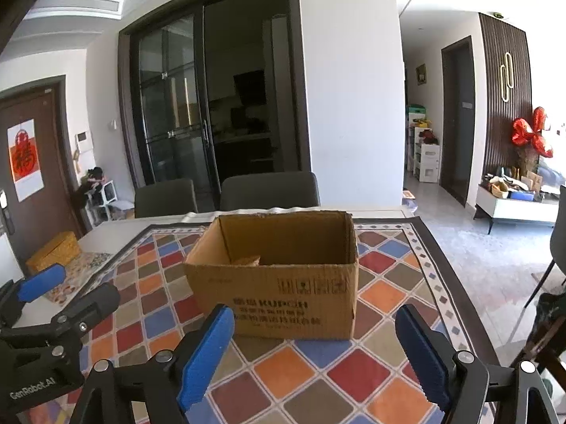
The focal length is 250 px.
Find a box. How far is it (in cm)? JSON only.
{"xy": [301, 293], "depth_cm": 29.6}
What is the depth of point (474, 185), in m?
2.244
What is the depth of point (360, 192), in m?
1.560
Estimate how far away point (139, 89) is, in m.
1.337
